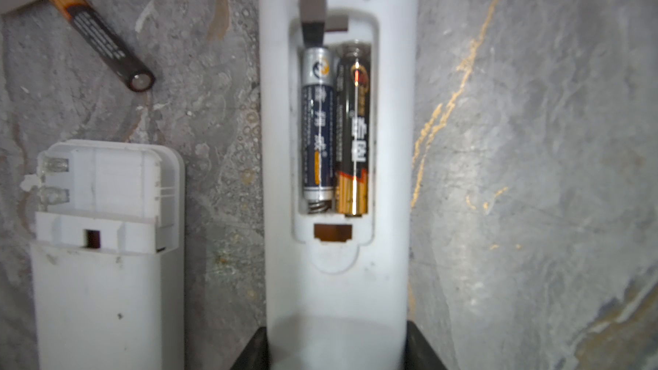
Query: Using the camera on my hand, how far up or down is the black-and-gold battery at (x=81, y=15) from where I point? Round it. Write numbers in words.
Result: Ten centimetres up.
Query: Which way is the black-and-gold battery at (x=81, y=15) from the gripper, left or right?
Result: Left.
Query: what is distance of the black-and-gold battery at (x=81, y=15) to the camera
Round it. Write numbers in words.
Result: Nine centimetres.
